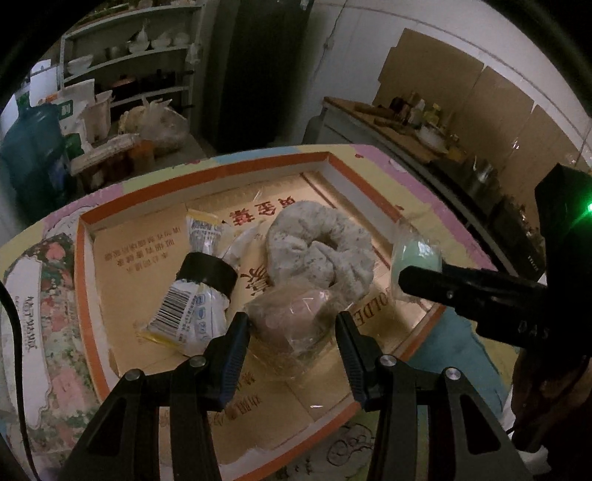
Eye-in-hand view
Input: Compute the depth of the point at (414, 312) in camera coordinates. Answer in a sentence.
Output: The distance between the lens and the point at (414, 312) is 0.189 m.
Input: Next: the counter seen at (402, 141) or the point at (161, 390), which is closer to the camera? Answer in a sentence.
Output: From the camera's viewpoint, the closer of the counter seen at (402, 141) and the point at (161, 390) is the point at (161, 390).
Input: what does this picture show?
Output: Two black grippers working around a shallow box of small items on a table in a kitchen-like room.
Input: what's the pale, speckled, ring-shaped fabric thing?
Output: Looks like a scrunchie
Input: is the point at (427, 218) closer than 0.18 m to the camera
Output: nope
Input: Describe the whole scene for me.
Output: A wrist or hand-held camera looks down at a table with a colorful patterned cover, where a shallow orange-rimmed box holds a few items. Black gripper fingers reach in from the bottom edge, and another black gripper comes in from the right holding something in clear plastic. Behind the table there are shelves with dishes on the left and a cluttered counter on the right.
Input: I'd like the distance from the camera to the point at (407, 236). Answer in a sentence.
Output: The camera sees the point at (407, 236) at a depth of 0.151 m.
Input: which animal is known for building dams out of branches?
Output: Beavers build dams out of branches.
